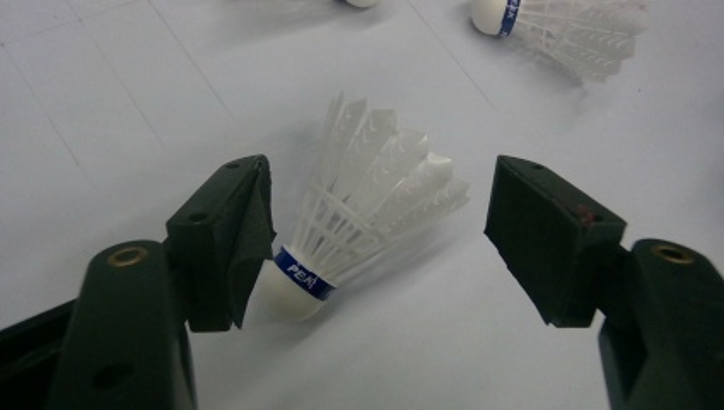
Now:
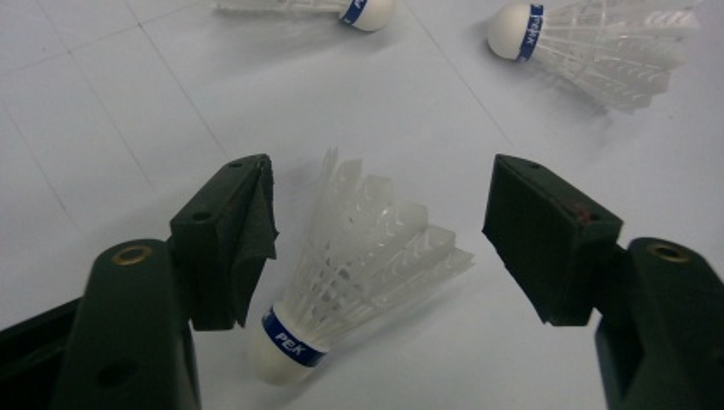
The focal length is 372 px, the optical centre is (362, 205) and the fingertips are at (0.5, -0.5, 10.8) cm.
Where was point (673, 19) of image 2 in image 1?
out of view
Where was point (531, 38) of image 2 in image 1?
[511, 12]
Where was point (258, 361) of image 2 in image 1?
[271, 294]
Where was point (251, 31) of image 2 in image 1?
[253, 5]
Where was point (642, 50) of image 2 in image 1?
[610, 19]
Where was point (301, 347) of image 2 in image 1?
[312, 278]
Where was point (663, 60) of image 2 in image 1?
[629, 27]
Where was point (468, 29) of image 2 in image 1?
[453, 8]
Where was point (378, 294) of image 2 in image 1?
[383, 224]
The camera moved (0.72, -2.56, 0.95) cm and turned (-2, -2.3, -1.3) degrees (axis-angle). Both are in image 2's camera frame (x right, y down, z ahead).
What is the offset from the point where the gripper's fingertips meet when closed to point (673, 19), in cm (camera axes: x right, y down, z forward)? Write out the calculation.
In image 1: out of view, so can't triangulate
Depth by eye ≈ 16.0 cm
Right of the camera ≈ 13.5 cm
Down from the camera ≈ -8.1 cm
From the fingertips = (right, down, depth) - fingertips = (13.5, -8.1, 16.0) - (0.5, -0.5, 10.8) = (13.0, -7.6, 5.2) cm
Between the fingers? no
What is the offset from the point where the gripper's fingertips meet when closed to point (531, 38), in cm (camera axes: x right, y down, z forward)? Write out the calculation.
In image 1: (511, 12)
Lens distortion: small
Without the rotation = (511, 12) rotated by (2, 2.3, 1.3) degrees = (536, -5)
Disparity in y = -5 - 38 = -43 px
Pixels from centre = -5 - 205 = -210 px
Depth = (focal length × move down - pixels from centre × move ahead) / disparity = (372 × (-2.56) - (-210) × 0.95) / (-43) = (-952.32 - (-199.5)) / (-43) = -752.82 / (-43) = 17.5 cm
Right of the camera ≈ 8.1 cm
Down from the camera ≈ -7.9 cm
From the fingertips = (right, down, depth) - fingertips = (8.1, -7.9, 17.5) - (0.5, -0.5, 10.8) = (7.6, -7.4, 6.7) cm
Between the fingers? no
